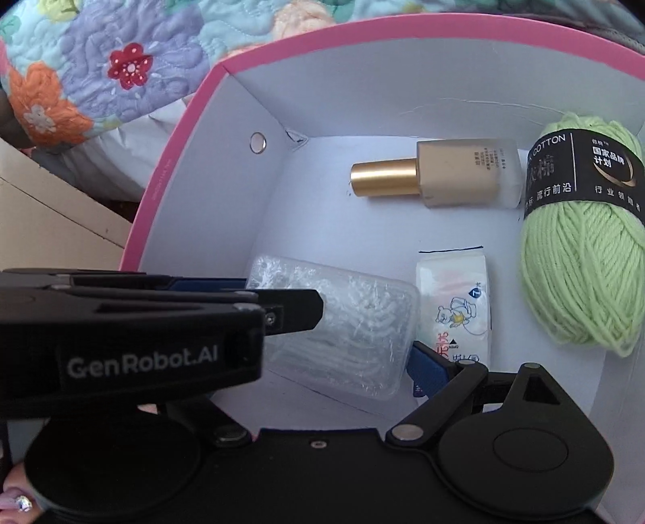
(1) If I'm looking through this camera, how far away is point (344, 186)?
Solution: Approximately 22.4 centimeters.
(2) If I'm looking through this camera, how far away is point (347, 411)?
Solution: Approximately 18.7 centimeters.
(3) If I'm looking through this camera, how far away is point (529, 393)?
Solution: Approximately 7.2 centimeters.
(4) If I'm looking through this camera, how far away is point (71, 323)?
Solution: Approximately 3.8 centimeters.
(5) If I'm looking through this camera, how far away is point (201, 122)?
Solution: Approximately 17.6 centimeters.
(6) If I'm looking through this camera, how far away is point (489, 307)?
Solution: Approximately 14.2 centimeters.
